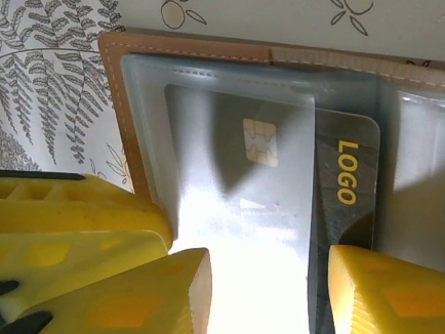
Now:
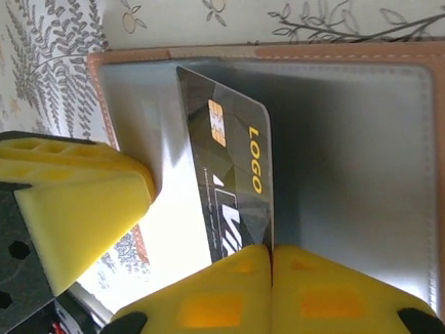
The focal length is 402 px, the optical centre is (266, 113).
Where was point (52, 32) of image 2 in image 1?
[27, 15]
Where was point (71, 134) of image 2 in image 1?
[51, 148]
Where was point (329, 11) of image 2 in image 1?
out of view
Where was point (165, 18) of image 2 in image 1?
[246, 14]
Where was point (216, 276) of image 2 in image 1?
on the gripper
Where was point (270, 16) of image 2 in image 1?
out of view
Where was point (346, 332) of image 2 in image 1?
on the gripper
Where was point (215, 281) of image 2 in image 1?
on the gripper
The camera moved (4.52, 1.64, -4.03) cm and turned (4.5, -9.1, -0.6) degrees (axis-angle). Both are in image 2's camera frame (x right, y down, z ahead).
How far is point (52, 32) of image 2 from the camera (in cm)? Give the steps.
Match in image 1: (27, 15)
Lens distortion: small
Corrected for the turn = (27, 15) rotated by (-4.5, 9.1, 0.6) degrees = (110, 52)
Parallax in x = 110 - 52 = 58 px
Pixels from centre = 110 - 266 = -156 px
Depth = (focal length × move right - pixels from centre × move ahead) / parallax = (402 × 4.52 - (-156) × (-4.03)) / 58 = (1817.04 - 628.68) / 58 = 1188.36 / 58 = 20.5 cm
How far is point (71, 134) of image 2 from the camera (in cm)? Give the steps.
Match in image 1: (51, 148)
Lens distortion: small
Corrected for the turn = (51, 148) rotated by (-4.5, 9.1, 0.6) degrees = (125, 175)
Parallax in x = 125 - 71 = 54 px
Pixels from centre = 125 - 266 = -141 px
Depth = (focal length × move right - pixels from centre × move ahead) / parallax = (402 × 4.52 - (-141) × (-4.03)) / 54 = (1817.04 - 568.23) / 54 = 1248.81 / 54 = 23.1 cm
